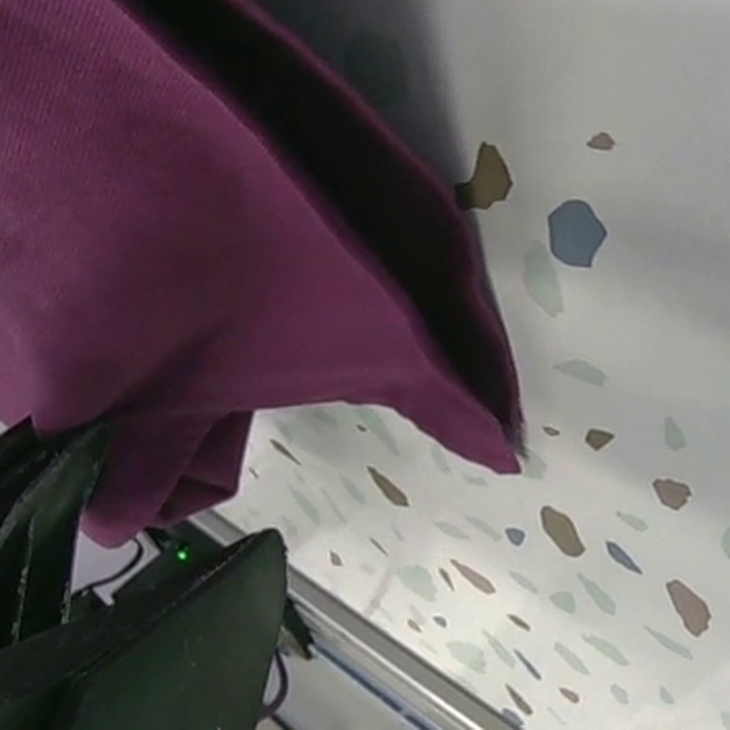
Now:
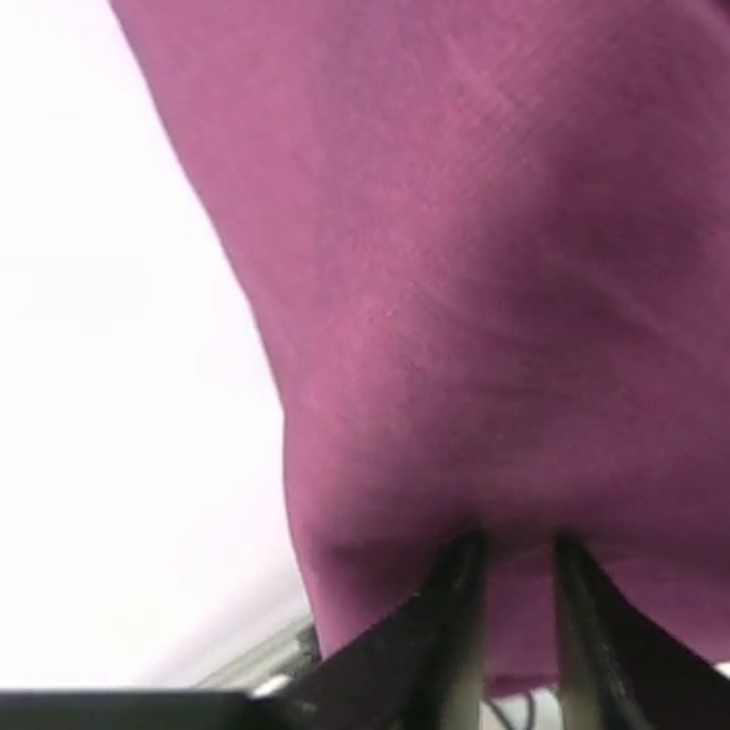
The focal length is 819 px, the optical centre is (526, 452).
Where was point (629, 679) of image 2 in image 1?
on the gripper
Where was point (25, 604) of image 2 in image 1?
out of view
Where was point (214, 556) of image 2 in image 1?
out of view
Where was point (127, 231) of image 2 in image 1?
out of view
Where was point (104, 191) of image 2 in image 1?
out of view
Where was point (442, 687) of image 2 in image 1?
on the gripper
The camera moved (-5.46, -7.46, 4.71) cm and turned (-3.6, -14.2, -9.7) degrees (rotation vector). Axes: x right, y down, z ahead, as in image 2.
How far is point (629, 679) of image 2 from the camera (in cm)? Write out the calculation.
In image 1: it moves with the camera, so can't triangulate
Estimated depth: about 8.0 cm
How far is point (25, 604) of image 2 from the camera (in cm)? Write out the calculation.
In image 1: out of view, so can't triangulate
Estimated depth: about 71.0 cm
